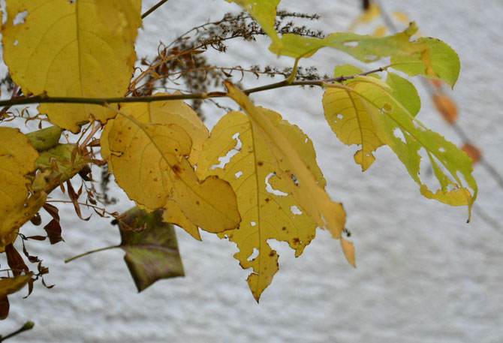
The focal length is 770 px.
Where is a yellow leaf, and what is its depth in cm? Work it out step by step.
Position in the image: (259, 191)
Edges: (242, 113), (269, 283)
Size in the image = √((269 - 242)² + (283 - 113)²) = 172 px
Physical size ≈ 7.8 cm
Distance = focal length × physical size / size in the image = 770 × 7.8 / 172 = 34.9 cm
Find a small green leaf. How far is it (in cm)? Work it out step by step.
Position in the image: (149, 248)
Edges: (134, 207), (161, 278)
Size in the image = √((161 - 134)² + (278 - 207)²) = 76 px
Physical size ≈ 4.4 cm
Distance = focal length × physical size / size in the image = 770 × 4.4 / 76 = 44.6 cm
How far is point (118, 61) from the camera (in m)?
0.308
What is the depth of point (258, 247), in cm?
34.9
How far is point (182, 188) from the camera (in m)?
0.326
